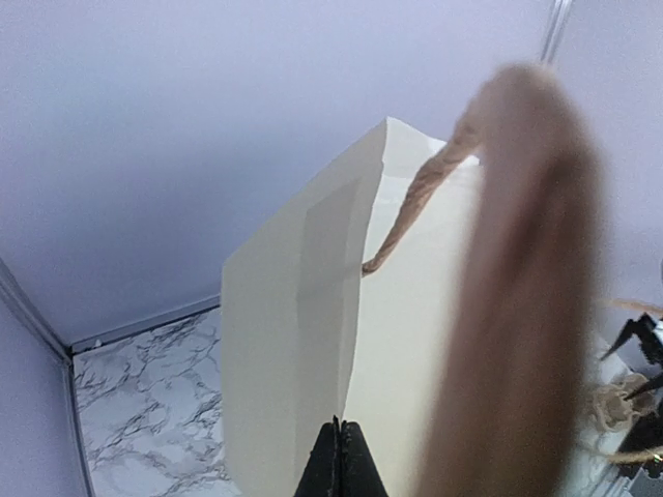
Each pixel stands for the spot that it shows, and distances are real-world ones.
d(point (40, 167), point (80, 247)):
6.1 inches
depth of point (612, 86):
22.3 inches
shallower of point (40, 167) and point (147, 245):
Point (40, 167)
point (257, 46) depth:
16.2 inches
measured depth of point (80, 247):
18.1 inches
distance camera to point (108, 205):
17.6 inches
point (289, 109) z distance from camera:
20.0 inches
